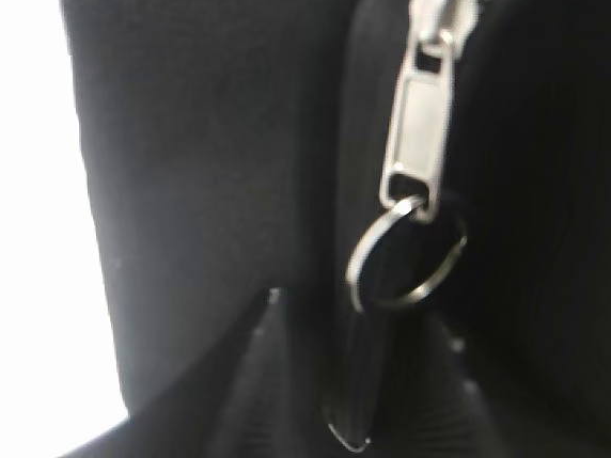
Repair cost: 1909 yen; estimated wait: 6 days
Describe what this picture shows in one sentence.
A close-up of dark fabric with a silver zipper pull that has a metal ring hanging from it, next to a bright white area on the left.
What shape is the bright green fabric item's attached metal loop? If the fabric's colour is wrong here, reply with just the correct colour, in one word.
Black
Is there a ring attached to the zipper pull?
Yes, a ring hangs from the end of the zipper pull.
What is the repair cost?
The repair cost is 1909 yen.
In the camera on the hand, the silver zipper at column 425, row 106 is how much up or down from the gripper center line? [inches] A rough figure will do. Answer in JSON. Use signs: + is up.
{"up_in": 2}
